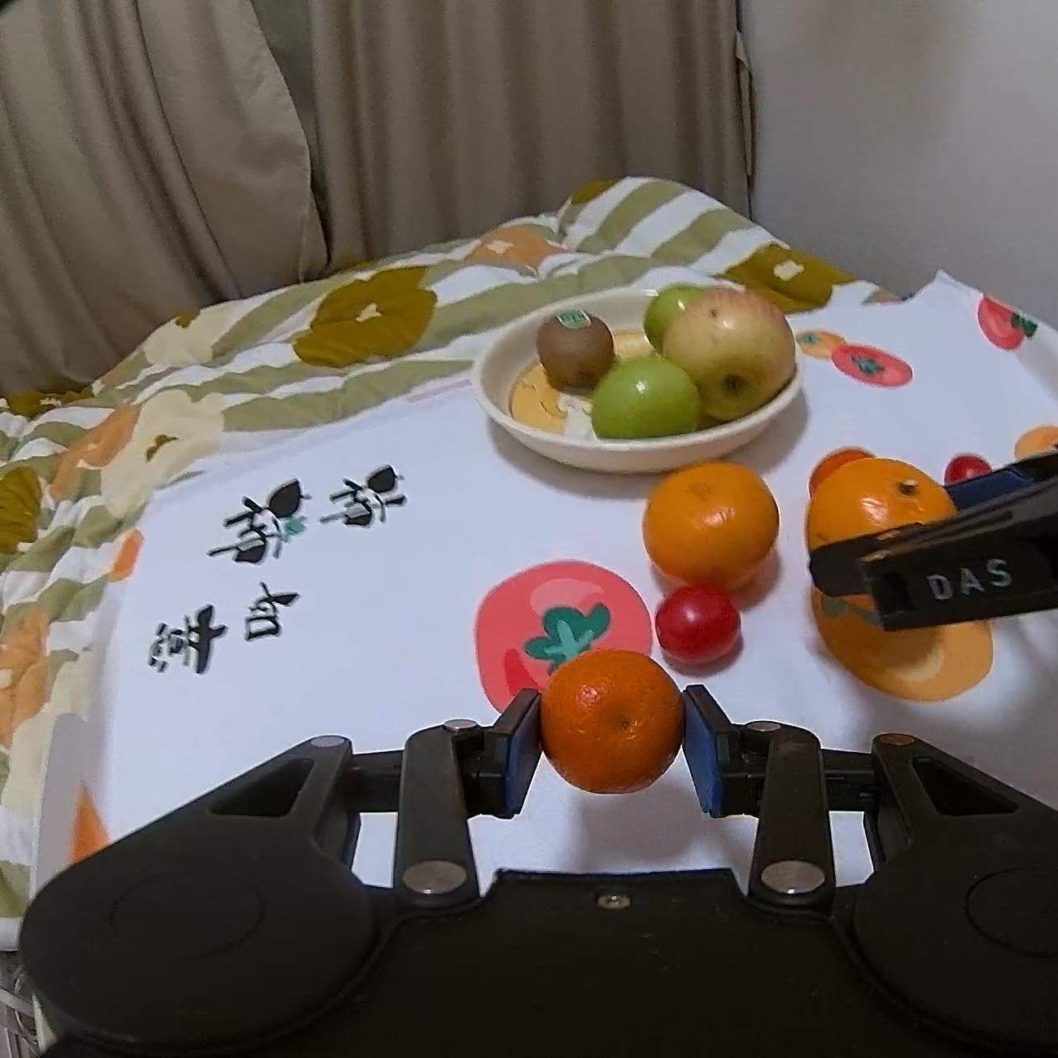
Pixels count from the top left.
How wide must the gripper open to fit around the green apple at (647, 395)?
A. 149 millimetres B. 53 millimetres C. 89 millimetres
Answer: B
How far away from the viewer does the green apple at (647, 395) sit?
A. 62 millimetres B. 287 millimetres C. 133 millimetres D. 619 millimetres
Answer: B
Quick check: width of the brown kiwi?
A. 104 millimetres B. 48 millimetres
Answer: B
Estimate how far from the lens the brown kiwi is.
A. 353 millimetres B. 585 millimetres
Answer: A
